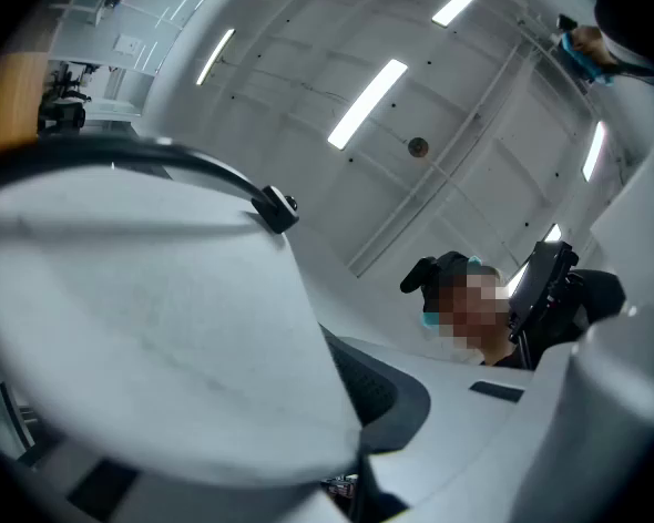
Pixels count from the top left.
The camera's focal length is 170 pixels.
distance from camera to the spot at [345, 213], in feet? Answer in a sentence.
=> From the viewpoint of this photo, the spot at [345, 213] is 8 feet away.
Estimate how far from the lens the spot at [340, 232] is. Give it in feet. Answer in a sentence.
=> The camera sees the spot at [340, 232] at a depth of 8 feet.
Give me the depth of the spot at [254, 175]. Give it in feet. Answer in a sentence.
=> The spot at [254, 175] lies at roughly 9 feet from the camera.
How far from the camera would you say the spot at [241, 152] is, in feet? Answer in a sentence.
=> The distance between the lens and the spot at [241, 152] is 9 feet.
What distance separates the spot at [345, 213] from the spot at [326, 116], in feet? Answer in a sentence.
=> The distance separating the spot at [345, 213] and the spot at [326, 116] is roughly 5 feet.
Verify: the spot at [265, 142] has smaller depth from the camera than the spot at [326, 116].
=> no
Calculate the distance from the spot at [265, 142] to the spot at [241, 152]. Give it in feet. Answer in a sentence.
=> Measured in 3D, the distance from the spot at [265, 142] to the spot at [241, 152] is 2 feet.
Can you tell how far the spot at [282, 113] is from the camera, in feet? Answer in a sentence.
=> In camera coordinates, the spot at [282, 113] has a depth of 7 feet.
